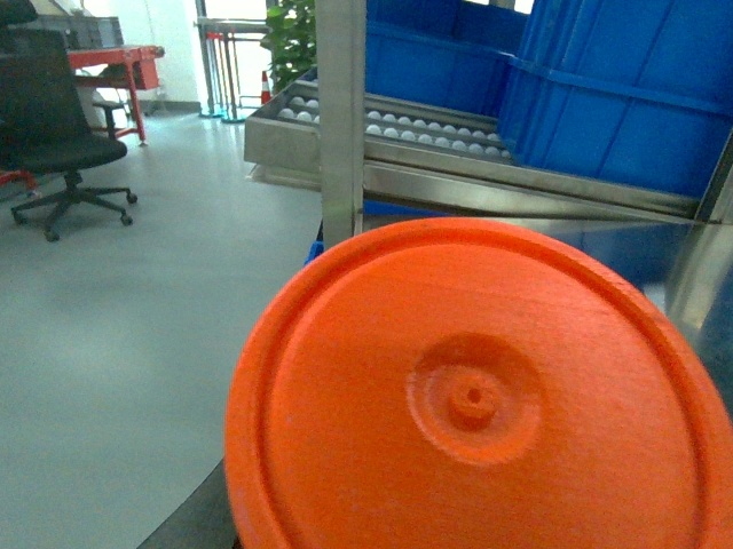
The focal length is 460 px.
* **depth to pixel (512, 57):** 101.3 cm
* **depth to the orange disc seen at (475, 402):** 7.4 cm
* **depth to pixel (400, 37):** 109.3 cm
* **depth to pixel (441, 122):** 114.7 cm
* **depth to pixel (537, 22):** 84.3 cm
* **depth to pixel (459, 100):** 120.9 cm
